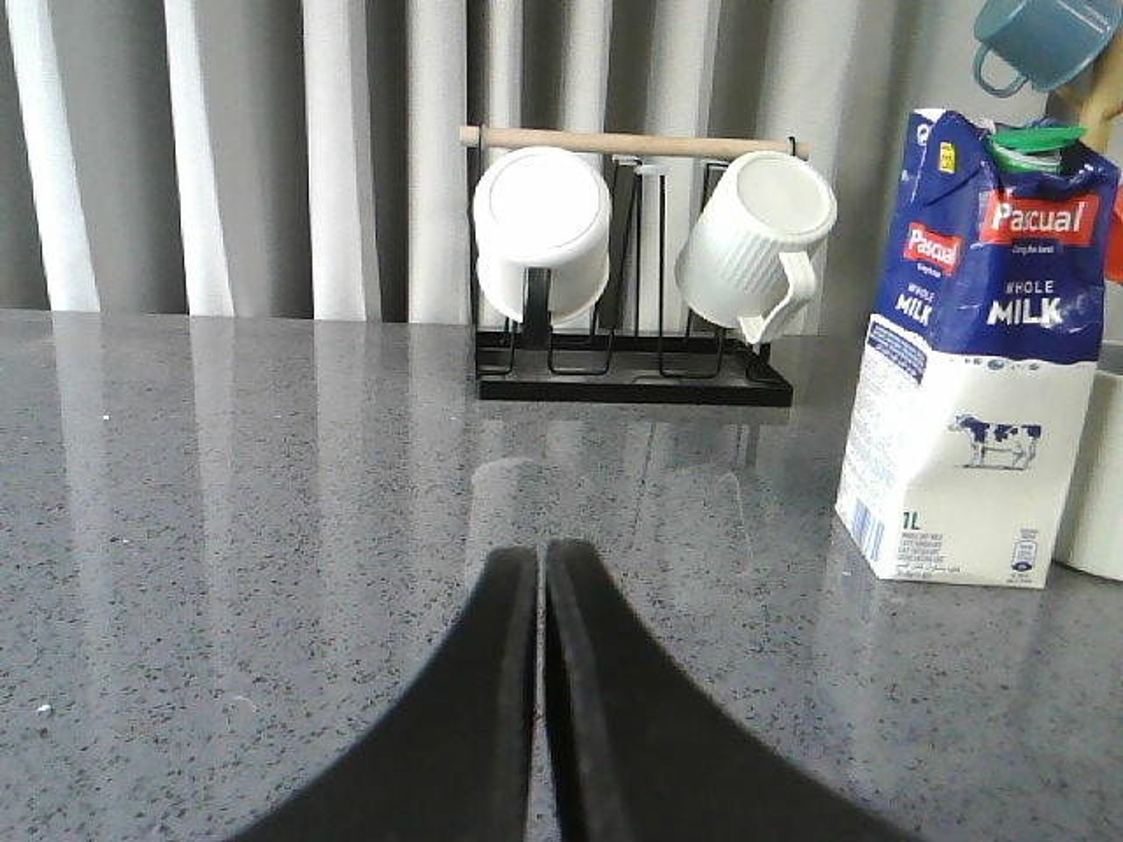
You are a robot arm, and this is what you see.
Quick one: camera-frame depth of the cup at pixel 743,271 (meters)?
0.554 meters

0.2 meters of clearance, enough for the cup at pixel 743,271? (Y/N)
Y

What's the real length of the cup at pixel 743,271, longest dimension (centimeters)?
11.8 centimeters

